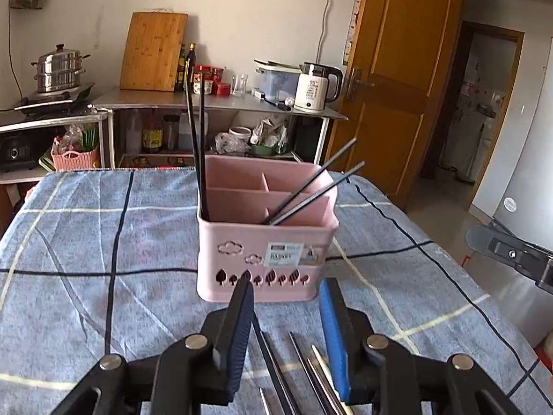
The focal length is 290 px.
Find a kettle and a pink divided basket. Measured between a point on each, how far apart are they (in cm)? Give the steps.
Kettle: at (313, 85), depth ≈ 121.8 cm
Pink divided basket: at (284, 257), depth ≈ 30.2 cm
Gap across the image ≈ 63.6 cm
Depth gap = 121.8 - 30.2 = 91.6 cm
Distance = √(gap across the image² + depth gap²) = √(63.6² + 91.6²) = 111.5 cm
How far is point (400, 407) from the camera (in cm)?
5.2
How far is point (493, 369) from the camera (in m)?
0.260
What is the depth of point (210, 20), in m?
1.253
